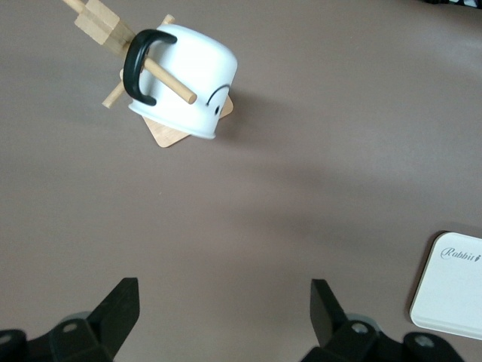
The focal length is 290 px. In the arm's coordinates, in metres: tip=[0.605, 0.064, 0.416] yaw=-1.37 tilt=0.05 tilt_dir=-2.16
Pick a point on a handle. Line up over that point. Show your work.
Handle: pixel (139, 45)
Going straight down, the gripper lands at: (231, 189)
Offset right in the image ≈ -0.067 m
Offset up in the image ≈ 0.165 m
Image right, in the arm's axes = (cos(yaw), sin(yaw)) = (cos(-1.37), sin(-1.37)) = (0.199, -0.980)
Image up, in the arm's axes = (-sin(yaw), cos(yaw)) = (0.980, 0.199)
Move = offset right * image right + offset up * image up = -0.067 * (0.199, -0.980) + 0.165 * (0.980, 0.199) = (0.148, 0.098) m
Target = tip + move = (0.605, 0.064) + (0.148, 0.098) = (0.753, 0.162) m
Length of the move = sqrt(0.148^2 + 0.098^2) = 0.178 m
Lined up already (within 0.02 m)? 0.178 >= 0.02, so no
